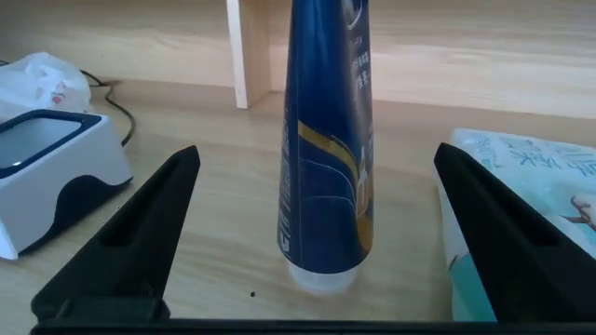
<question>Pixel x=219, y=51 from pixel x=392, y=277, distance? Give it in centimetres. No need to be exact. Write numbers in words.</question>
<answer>Fifty-one centimetres.</answer>
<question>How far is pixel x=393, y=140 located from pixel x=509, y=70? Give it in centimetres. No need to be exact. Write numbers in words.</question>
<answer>Twenty-three centimetres.</answer>
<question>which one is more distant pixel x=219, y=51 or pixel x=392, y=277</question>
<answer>Pixel x=219, y=51.</answer>
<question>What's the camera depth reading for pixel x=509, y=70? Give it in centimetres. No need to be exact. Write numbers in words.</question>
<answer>Forty-three centimetres.</answer>
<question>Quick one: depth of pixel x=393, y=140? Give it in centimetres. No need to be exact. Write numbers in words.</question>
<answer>Thirty-seven centimetres.</answer>
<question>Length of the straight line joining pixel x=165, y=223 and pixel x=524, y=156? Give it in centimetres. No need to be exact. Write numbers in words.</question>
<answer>Twenty-two centimetres.</answer>
